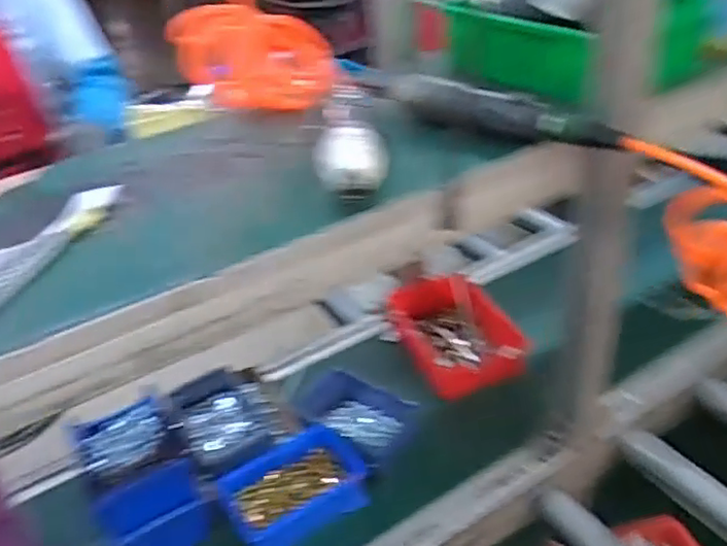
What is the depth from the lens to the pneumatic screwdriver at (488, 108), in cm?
62.6
